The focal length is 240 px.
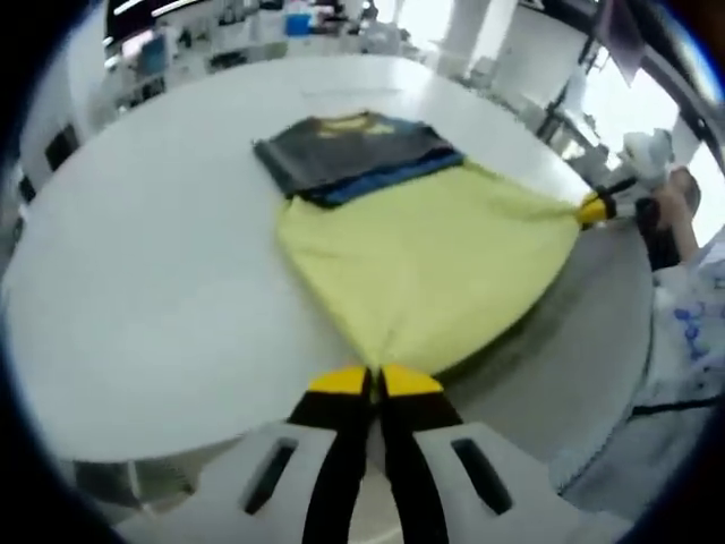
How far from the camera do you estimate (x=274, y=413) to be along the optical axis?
0.160m

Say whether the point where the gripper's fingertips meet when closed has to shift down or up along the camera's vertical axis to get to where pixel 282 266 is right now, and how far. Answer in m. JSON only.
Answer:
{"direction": "up", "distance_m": 0.050}

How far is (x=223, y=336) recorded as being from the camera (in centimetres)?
18.4

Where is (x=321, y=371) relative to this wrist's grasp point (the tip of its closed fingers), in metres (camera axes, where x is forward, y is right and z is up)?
(0.062, -0.039, -0.037)

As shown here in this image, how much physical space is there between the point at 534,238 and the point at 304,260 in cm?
27.5

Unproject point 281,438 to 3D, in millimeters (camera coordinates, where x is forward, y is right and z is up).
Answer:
(54, -27, -51)

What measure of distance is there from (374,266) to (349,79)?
66.4 centimetres

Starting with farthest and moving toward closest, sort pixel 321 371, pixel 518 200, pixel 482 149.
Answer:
pixel 482 149 → pixel 518 200 → pixel 321 371

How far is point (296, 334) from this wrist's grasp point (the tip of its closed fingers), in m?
0.098

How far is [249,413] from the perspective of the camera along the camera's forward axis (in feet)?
0.508

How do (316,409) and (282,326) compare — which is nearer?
(316,409)

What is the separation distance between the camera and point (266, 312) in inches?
8.03

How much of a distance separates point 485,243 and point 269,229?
0.244 m

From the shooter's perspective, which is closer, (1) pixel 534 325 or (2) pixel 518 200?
(1) pixel 534 325

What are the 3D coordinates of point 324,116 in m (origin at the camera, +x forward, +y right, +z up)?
(0.407, -0.093, 0.298)

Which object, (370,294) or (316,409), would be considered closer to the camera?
(316,409)

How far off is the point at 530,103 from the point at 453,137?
2096 millimetres

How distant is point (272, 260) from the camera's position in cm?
23.1

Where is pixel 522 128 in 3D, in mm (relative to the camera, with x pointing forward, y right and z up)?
(643, 550, 500)

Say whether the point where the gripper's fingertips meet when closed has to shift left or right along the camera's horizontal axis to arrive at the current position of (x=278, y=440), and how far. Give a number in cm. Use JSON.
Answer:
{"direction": "left", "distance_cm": 2.5}

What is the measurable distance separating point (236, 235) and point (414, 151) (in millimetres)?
287

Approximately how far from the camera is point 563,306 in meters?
0.253

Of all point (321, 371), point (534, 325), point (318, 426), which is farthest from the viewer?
point (534, 325)

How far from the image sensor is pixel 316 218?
0.838 ft

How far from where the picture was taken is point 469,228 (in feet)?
0.882

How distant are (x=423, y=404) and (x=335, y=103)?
0.566 m

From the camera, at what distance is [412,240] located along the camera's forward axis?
25.0 cm
